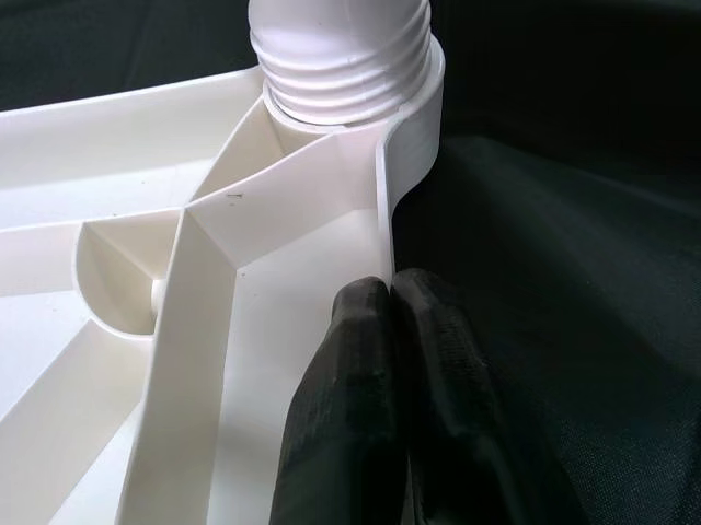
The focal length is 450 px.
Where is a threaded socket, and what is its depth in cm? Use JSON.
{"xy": [338, 65], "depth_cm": 11.6}
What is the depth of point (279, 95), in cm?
13.8
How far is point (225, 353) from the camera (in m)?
0.142
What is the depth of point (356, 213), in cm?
16.1
